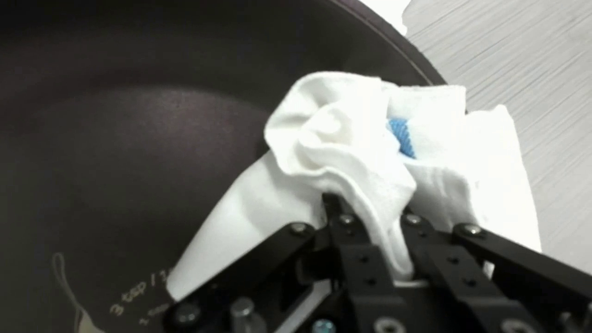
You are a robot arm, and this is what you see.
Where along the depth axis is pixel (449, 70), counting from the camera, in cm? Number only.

21.0

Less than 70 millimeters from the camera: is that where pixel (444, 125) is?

no

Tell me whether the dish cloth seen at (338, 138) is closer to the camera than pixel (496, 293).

no

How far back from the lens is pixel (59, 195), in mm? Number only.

152

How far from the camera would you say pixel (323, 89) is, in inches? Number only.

6.0

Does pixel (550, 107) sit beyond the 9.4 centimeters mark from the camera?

yes

